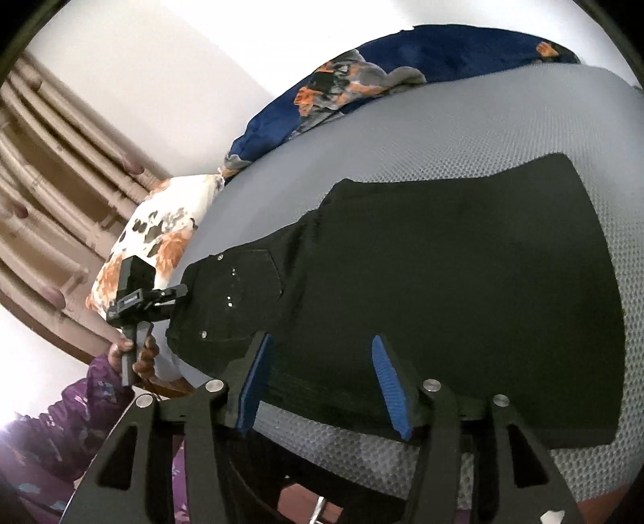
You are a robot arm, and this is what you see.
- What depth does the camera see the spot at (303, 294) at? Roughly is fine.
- 24 cm
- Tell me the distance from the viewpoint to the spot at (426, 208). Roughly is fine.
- 20 cm
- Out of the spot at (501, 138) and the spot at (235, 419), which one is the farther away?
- The spot at (501, 138)
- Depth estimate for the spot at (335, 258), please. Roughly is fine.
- 23 cm
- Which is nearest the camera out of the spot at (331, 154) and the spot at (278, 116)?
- The spot at (331, 154)
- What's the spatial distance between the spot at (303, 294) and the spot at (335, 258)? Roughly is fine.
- 5 cm
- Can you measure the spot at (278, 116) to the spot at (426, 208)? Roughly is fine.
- 50 cm
